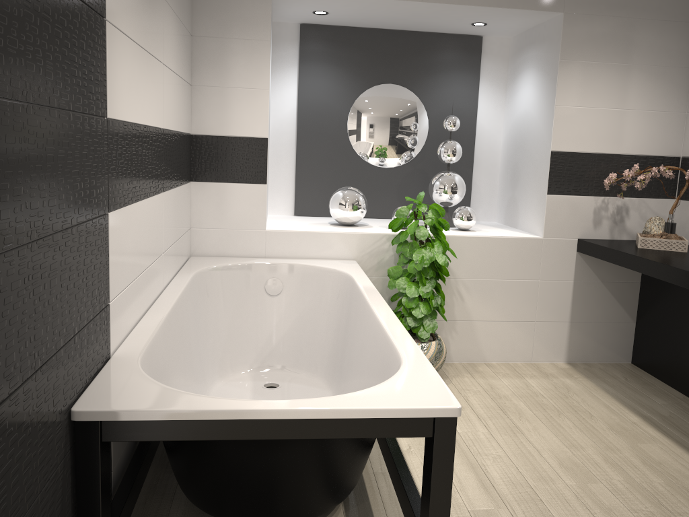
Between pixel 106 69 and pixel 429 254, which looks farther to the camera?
pixel 429 254

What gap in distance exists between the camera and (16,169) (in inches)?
45.2

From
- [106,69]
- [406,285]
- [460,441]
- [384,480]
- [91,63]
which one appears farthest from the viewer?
[406,285]

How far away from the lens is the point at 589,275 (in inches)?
155

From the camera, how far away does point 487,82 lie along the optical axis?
4532 millimetres

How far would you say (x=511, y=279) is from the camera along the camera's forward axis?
12.7 ft

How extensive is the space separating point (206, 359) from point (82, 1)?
2.13 metres

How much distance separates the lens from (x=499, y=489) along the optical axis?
8.02ft

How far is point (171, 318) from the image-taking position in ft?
7.95

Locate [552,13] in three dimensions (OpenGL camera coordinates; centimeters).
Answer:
(129, 140, -371)

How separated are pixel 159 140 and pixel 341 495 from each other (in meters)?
1.60

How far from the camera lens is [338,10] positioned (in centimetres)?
386

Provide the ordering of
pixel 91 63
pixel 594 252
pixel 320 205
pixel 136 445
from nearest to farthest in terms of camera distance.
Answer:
pixel 91 63 < pixel 136 445 < pixel 594 252 < pixel 320 205

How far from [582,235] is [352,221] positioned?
1.50 metres

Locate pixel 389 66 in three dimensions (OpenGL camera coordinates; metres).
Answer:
(0.34, 1.27, -4.40)

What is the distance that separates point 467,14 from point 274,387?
8.56 feet

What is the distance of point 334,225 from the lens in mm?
4037

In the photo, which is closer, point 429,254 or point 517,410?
point 517,410

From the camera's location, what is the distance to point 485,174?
15.2 ft

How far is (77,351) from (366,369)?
4.20 feet

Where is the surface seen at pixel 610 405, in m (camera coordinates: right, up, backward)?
(1.49, -0.93, -3.34)

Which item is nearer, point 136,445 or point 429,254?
point 136,445

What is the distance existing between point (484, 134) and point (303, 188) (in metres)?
1.45
